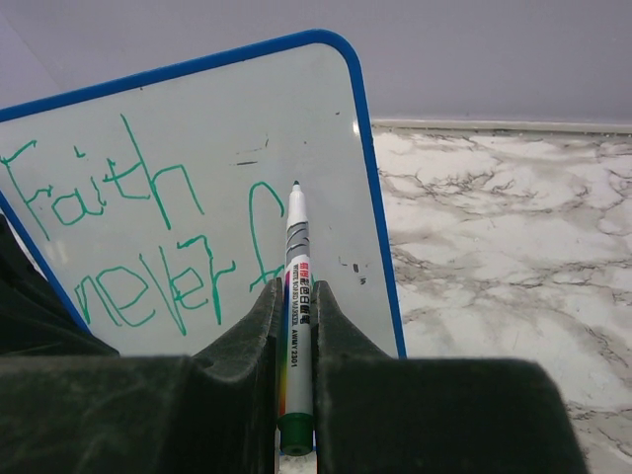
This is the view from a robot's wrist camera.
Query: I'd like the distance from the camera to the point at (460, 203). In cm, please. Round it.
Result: 46 centimetres from the camera.
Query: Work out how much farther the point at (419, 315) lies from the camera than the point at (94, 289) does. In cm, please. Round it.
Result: Just about 14 centimetres.
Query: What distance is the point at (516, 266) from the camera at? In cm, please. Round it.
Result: Around 40 centimetres.
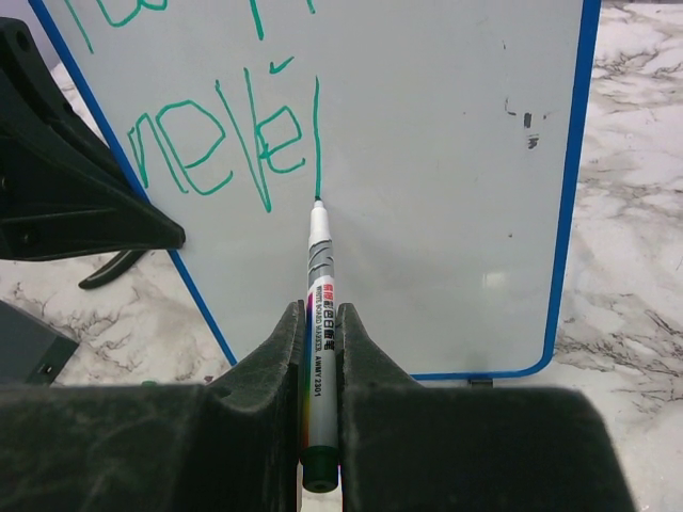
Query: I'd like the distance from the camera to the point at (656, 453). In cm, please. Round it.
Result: 24 centimetres from the camera.
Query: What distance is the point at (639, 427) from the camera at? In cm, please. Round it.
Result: Around 25 centimetres.
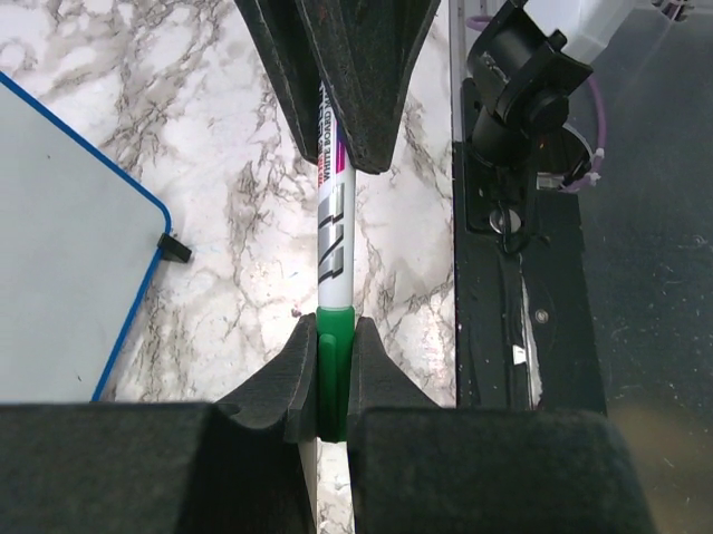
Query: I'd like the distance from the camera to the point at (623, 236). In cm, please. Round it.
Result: 43 centimetres from the camera.
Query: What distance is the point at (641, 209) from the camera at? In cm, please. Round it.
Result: Around 44 centimetres.
